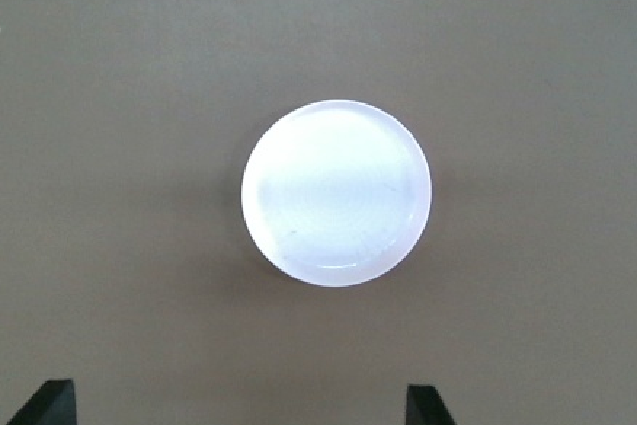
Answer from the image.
distance left right from fingers to the white plate seen at (335, 189), in centimeters?
=> 6.7 centimeters right
how far ahead of the gripper tips is the white plate seen at (335, 189) along its axis
(Unit: centimeters)
=> 40.4 centimeters
Give the vertical distance between the gripper's pointing direction and the white plate seen at (335, 189) in the hand-mounted camera view. (Unit: centimeters)
=> 1.6 centimeters up
